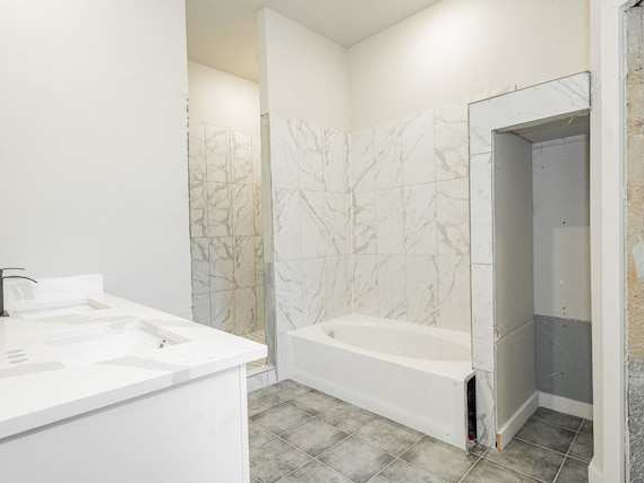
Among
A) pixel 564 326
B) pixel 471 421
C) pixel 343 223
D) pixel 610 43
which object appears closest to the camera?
pixel 610 43

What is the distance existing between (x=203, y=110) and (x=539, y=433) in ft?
12.5

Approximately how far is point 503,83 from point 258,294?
3067 mm

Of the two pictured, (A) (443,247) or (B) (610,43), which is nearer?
(B) (610,43)

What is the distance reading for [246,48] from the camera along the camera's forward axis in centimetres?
341

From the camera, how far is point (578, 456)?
1.94 m

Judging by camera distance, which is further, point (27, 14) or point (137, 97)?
point (137, 97)

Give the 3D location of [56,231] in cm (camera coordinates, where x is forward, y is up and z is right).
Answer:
(176, 5, -134)

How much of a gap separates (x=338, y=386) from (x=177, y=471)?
1.98 meters

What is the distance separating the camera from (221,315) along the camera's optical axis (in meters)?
3.78

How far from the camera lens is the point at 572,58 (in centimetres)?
226

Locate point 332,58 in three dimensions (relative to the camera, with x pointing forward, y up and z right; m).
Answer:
(3.39, 1.72, 0.09)

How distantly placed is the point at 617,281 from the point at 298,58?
2729mm

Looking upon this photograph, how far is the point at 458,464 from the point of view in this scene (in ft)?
6.13

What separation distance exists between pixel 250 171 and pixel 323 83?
1.31 meters

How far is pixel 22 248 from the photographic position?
5.42 ft

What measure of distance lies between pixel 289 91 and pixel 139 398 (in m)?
2.78

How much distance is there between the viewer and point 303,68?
10.3 ft

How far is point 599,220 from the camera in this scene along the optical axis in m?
1.55

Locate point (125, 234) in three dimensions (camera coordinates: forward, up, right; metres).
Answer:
(2.00, 0.04, -1.12)

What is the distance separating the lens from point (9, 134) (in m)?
1.63

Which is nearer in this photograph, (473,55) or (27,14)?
(27,14)

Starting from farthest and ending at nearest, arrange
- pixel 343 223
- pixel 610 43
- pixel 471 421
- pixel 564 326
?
pixel 343 223
pixel 564 326
pixel 471 421
pixel 610 43
